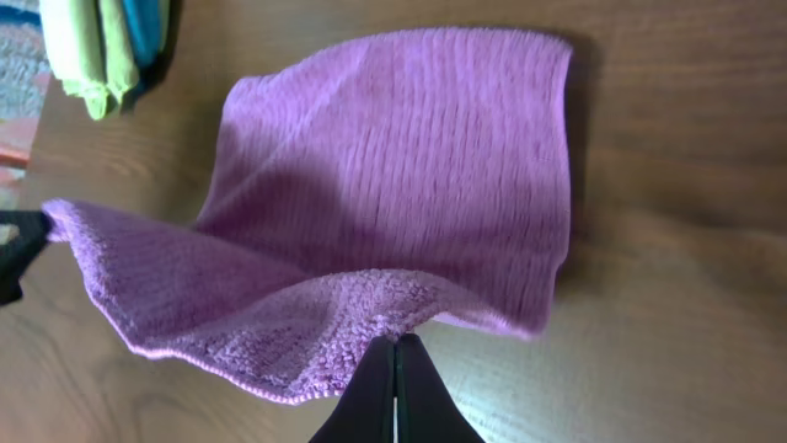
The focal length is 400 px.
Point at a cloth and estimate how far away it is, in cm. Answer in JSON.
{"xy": [381, 223], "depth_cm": 23.2}
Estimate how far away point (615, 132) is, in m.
0.18
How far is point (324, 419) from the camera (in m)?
0.24
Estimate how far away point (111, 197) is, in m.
0.47
